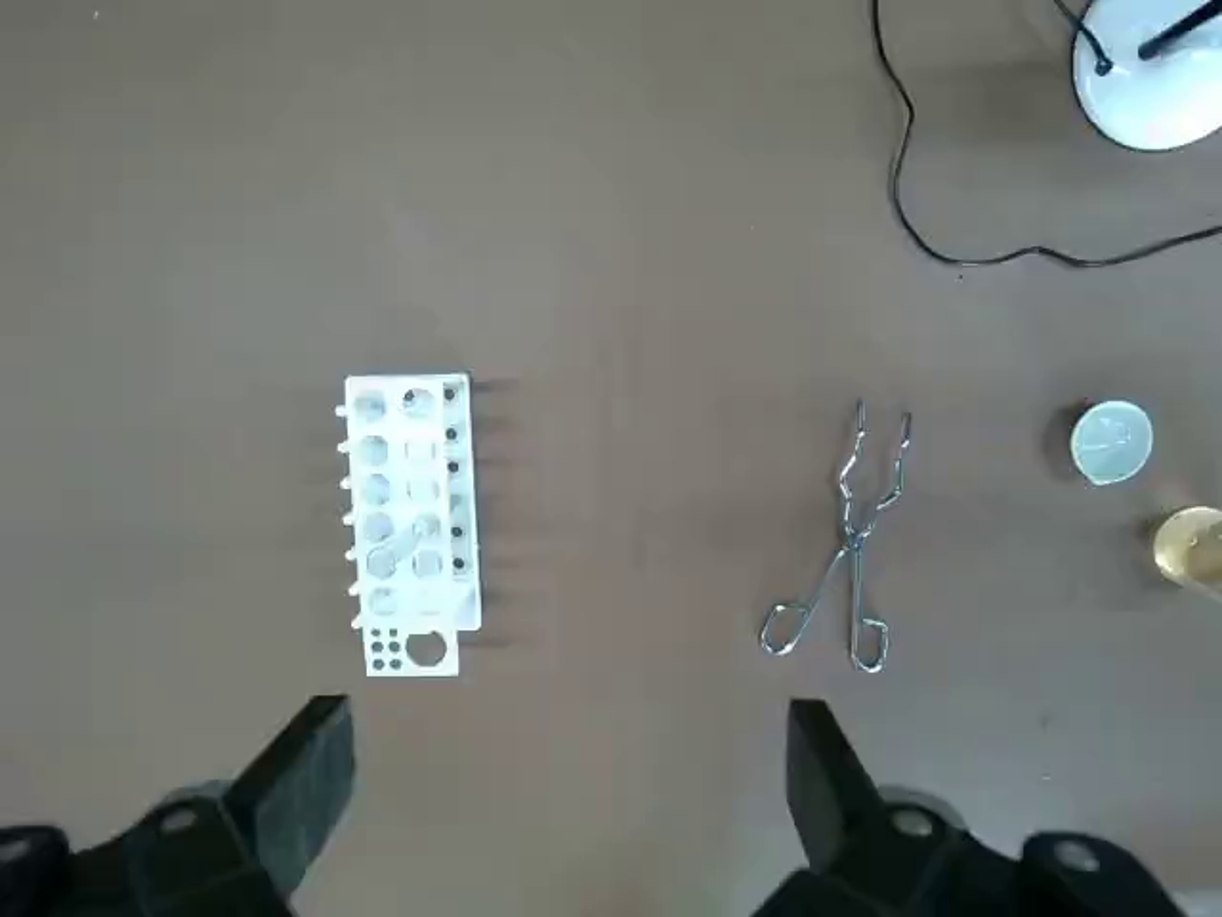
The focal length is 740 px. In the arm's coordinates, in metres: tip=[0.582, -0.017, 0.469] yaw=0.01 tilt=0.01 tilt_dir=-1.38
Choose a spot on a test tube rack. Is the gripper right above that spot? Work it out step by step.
Test tube rack: pixel (407, 524)
Going straight down, the gripper lands at: (613, 453)
Gap right in the image ≈ -0.148 m
Gap up in the image ≈ -0.041 m
Image right, in the arm's axes = (cos(yaw), sin(yaw)) = (cos(0.01), sin(0.01)) = (1.000, 0.010)
Image up, in the arm's axes = (-sin(yaw), cos(yaw)) = (-0.010, 1.000)
Move = gap right × image right + gap up × image up = -0.148 × (1.000, 0.010) + (-0.041) × (-0.010, 1.000) = (-0.148, -0.042) m
Goal = tip + move = (0.582, -0.017) + (-0.148, -0.042) = (0.434, -0.059) m
Distance to move = √((-0.148)² + (-0.042)²) = 0.154 m
Lined up (within 0.02 m)? 0.154 ≥ 0.02, so no
